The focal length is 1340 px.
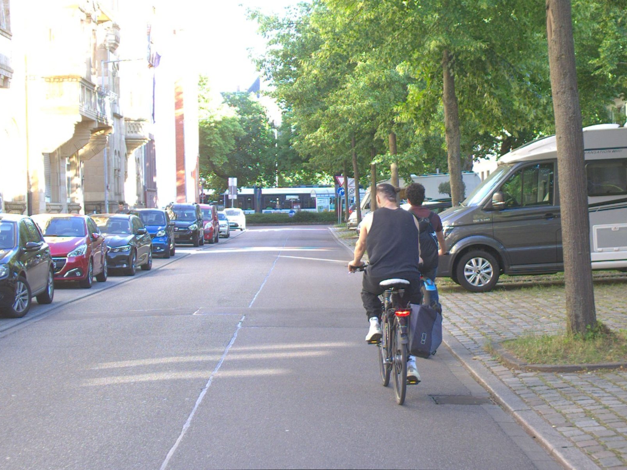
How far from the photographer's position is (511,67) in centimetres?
2540

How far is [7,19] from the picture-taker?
94.9 feet

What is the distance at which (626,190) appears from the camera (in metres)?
23.9

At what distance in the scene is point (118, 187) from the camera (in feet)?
167

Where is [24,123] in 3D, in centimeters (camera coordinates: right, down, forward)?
(-799, -307, 3709)

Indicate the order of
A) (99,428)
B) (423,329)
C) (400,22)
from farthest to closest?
(400,22) > (423,329) > (99,428)

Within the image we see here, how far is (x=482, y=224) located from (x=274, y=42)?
17.0m

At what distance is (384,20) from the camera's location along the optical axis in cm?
2503

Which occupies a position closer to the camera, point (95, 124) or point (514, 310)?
point (514, 310)

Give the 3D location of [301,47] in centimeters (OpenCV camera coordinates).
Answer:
(-34, -519, 3732)

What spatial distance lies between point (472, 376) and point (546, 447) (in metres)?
3.63

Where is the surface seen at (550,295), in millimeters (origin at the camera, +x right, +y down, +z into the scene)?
(3713, 943, 21052)

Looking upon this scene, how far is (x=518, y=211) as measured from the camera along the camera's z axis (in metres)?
22.0

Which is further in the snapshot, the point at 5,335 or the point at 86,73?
the point at 86,73

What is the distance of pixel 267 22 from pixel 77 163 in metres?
8.78

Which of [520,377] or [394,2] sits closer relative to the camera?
[520,377]

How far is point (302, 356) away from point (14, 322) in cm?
598

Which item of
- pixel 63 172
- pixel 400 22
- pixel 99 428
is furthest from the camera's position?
pixel 63 172

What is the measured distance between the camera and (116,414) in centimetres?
1013

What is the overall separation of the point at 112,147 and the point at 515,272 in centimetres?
2590

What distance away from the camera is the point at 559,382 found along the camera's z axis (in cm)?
1154

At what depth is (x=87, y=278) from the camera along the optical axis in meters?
26.1

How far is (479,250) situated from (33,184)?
18.9 m
